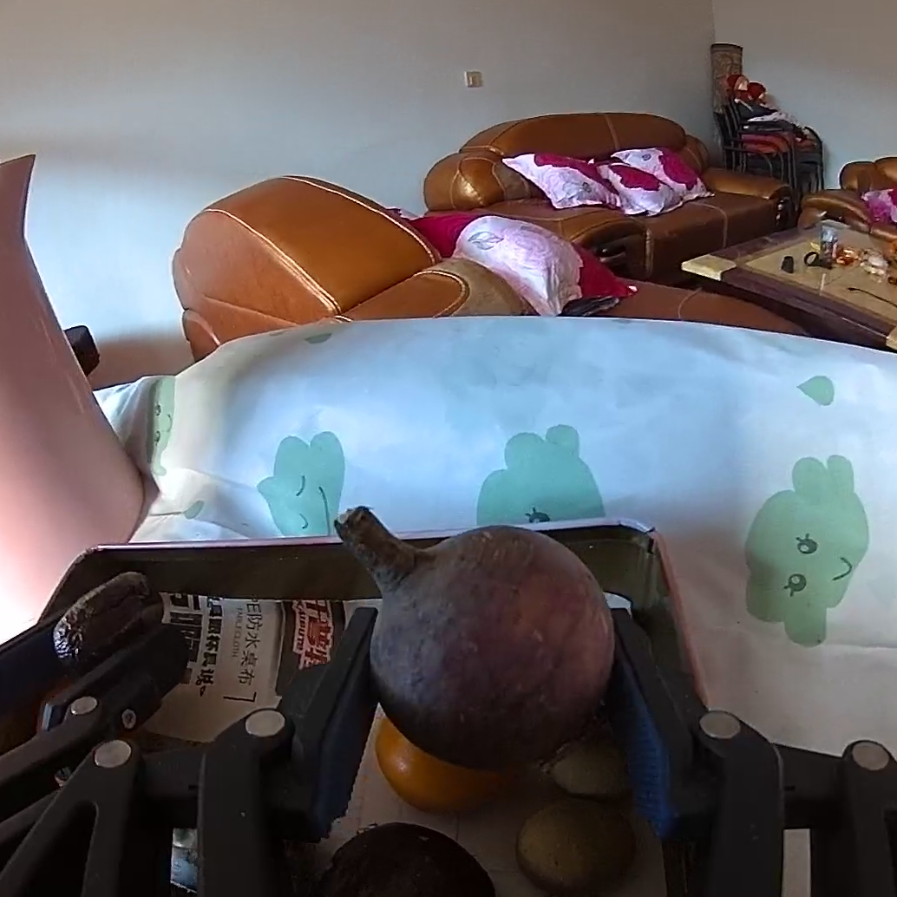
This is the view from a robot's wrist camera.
estimated width of the dark fruit at (x=491, y=651) (cm) ... 4
the dark fruit at (x=491, y=651) depth (cm) ... 9
